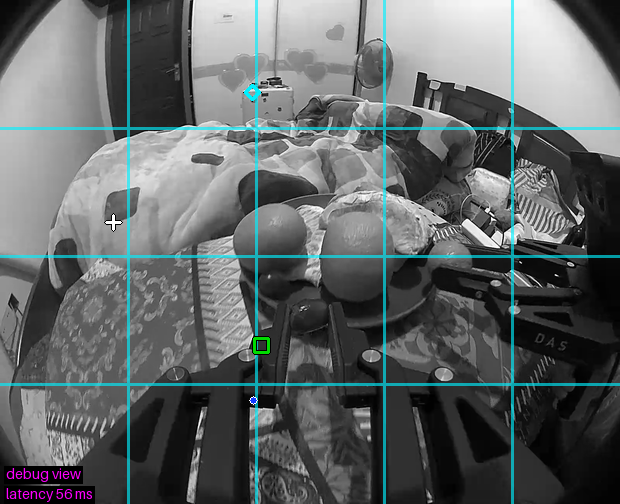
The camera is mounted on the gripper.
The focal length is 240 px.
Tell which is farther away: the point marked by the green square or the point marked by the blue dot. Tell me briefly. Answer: The point marked by the green square is further.
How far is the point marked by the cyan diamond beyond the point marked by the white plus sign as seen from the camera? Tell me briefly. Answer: Just about 97.7 cm.
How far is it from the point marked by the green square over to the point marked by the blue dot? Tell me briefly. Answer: 2.4 cm
